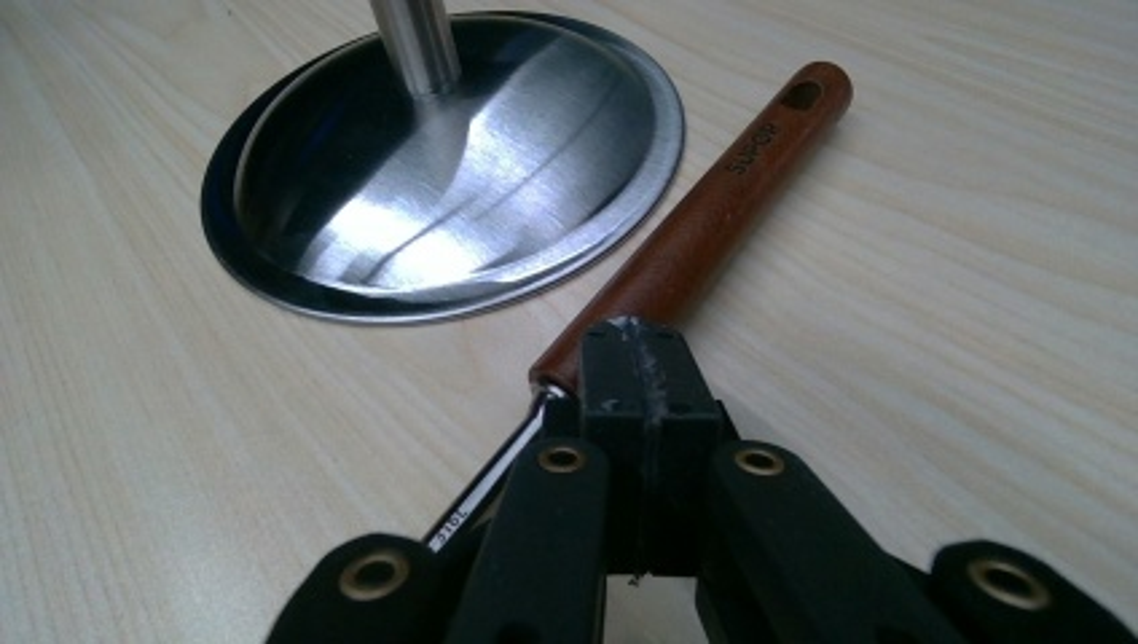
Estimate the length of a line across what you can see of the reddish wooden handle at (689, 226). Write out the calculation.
Actual size ≈ 1.7 cm
Endpoints: (671, 210), (723, 257)
Size in pixels = sqrt((723 - 671)^2 + (257 - 210)^2) = 70 px
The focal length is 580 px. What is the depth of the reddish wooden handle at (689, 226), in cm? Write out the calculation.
Depth = focal length * actual size / size in pixels = 580 * 1.7 / 70 = 14.1 cm
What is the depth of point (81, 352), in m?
0.148
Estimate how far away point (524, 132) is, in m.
0.178
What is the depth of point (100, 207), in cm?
18.3
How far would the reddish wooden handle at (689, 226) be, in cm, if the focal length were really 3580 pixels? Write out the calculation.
Depth = focal length * actual size / size in pixels = 3580 * 1.7 / 70 = 86.9 cm
